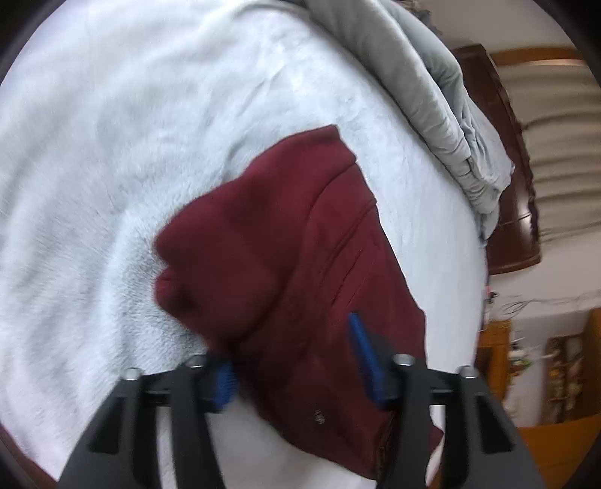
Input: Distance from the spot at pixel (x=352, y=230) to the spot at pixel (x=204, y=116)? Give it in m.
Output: The real-world distance between the spot at pixel (x=204, y=116) and the spot at pixel (x=352, y=230) is approximately 0.141 meters.
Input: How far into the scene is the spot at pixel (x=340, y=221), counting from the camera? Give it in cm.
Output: Measured from the camera, the spot at pixel (x=340, y=221) is 17.9 centimeters away.
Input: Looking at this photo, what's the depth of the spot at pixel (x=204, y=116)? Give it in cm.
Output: The spot at pixel (x=204, y=116) appears at a camera distance of 10.2 centimeters.
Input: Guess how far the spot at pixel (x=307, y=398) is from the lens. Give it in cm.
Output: The spot at pixel (x=307, y=398) is at a depth of 13.9 centimeters.
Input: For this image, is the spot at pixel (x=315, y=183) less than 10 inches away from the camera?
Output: Yep
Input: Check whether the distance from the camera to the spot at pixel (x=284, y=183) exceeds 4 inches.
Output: Yep
